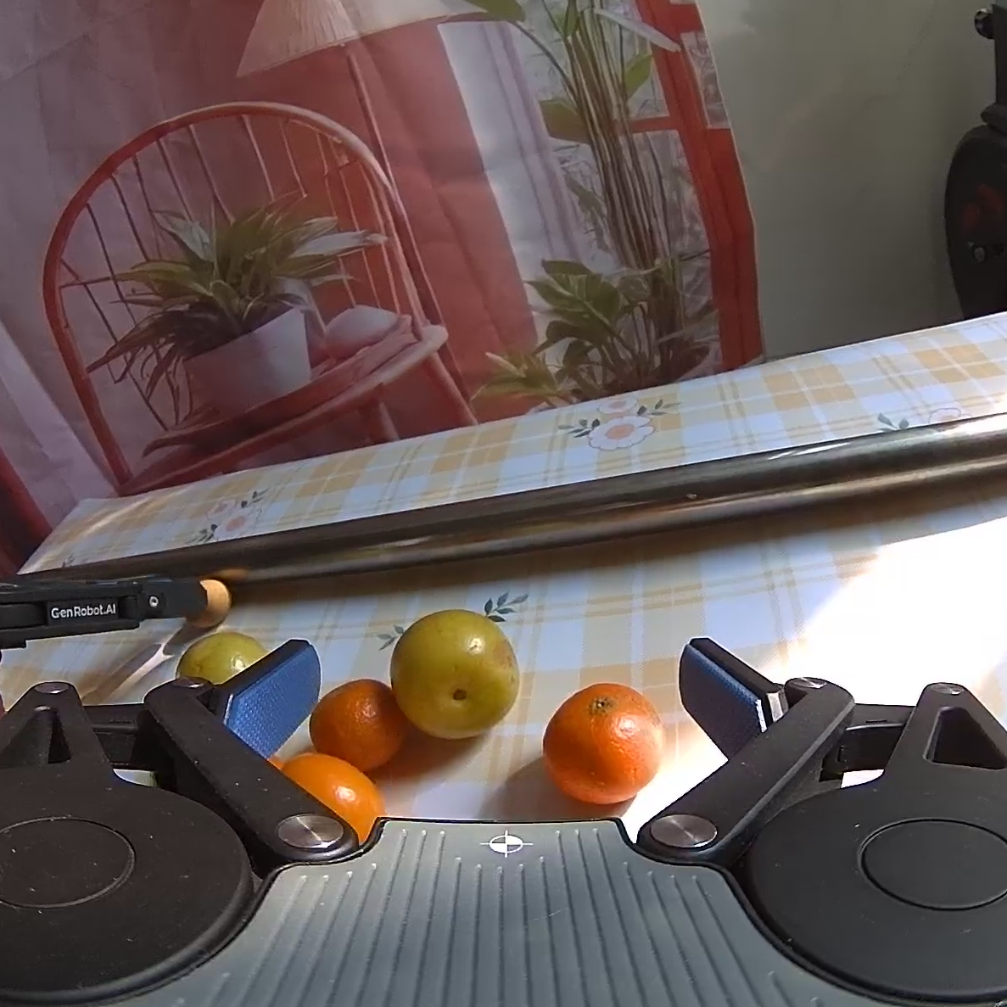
I'm about to grab the yellow-green round fruit near (454,668). How wide is it?
Options: 2 centimetres | 4 centimetres
4 centimetres

Where along the depth axis is the yellow-green round fruit near (454,668), counting from the camera?
Options: 21 centimetres | 33 centimetres
21 centimetres

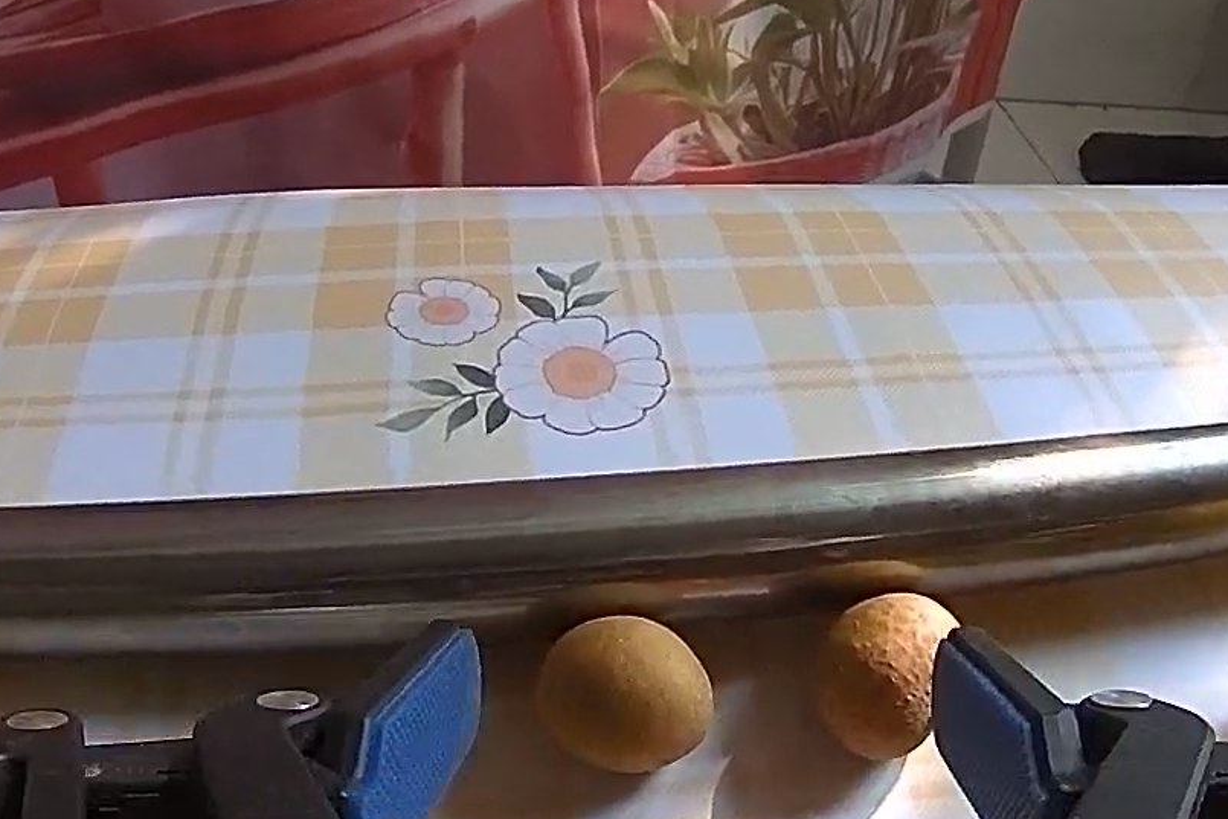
I'm about to grab the small tan rough-skinned round fruit near (624,696). How wide is it? Give it in cm.
3 centimetres.

Where along the depth axis is the small tan rough-skinned round fruit near (624,696), counting from the camera?
Options: 6 centimetres | 10 centimetres | 17 centimetres | 3 centimetres
17 centimetres

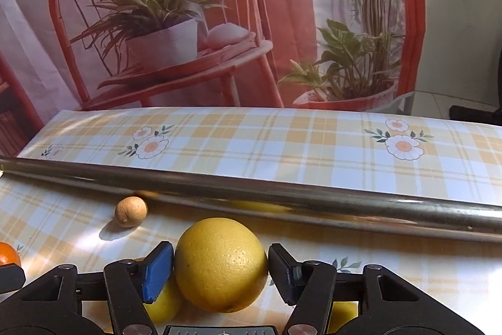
I'm about to grab the large yellow citrus near (219,257). How wide is it?
Options: 9 centimetres | 4 centimetres
4 centimetres

Where along the depth axis is the large yellow citrus near (219,257), counting from the camera?
Options: 20 centimetres | 12 centimetres | 7 centimetres | 33 centimetres
12 centimetres

